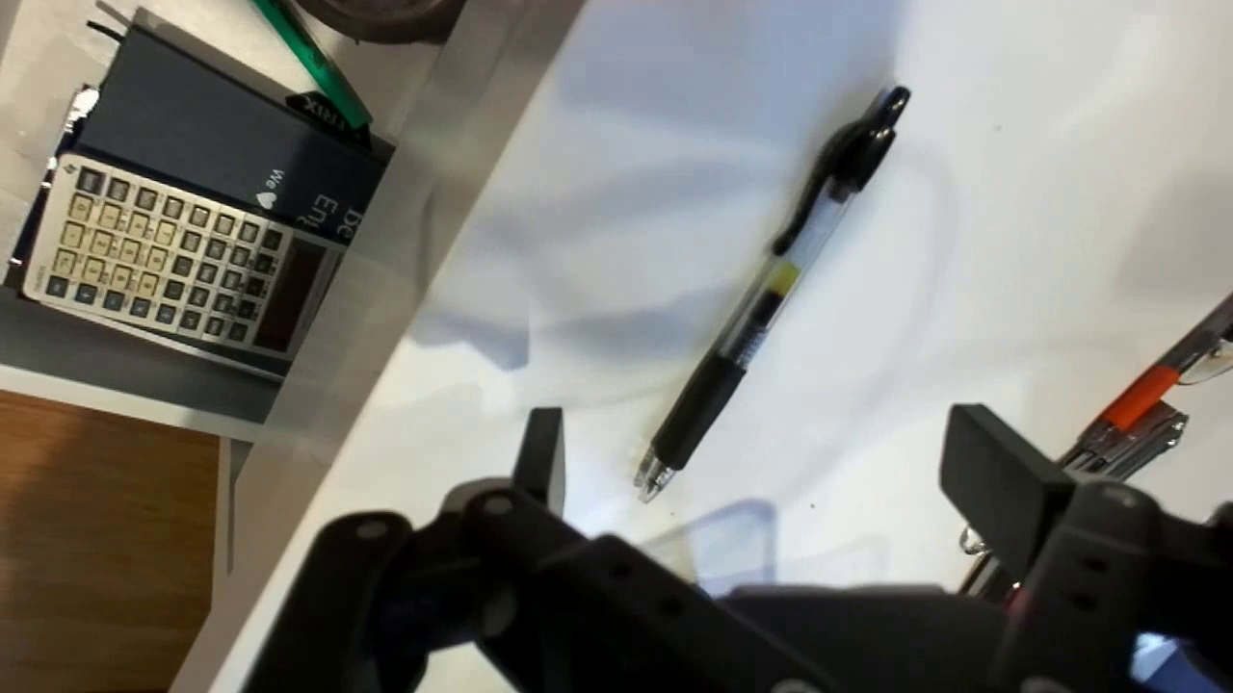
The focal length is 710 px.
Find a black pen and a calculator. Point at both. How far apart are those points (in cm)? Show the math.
Black pen: pixel (706, 398), depth ≈ 21.5 cm
Calculator: pixel (173, 254), depth ≈ 32.9 cm
Gap in the image plane ≈ 24.1 cm
Depth gap = 32.9 - 21.5 = 11.4 cm
Straight-line distance = √(gap in the image plane² + depth gap²) = √(24.1² + 11.4²) = 26.7 cm
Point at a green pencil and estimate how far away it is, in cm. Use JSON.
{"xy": [318, 67], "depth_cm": 34.5}
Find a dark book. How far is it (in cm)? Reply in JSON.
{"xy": [226, 144], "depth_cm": 32.7}
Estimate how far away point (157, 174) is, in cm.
32.1
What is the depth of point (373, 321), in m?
0.20
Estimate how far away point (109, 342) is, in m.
0.35
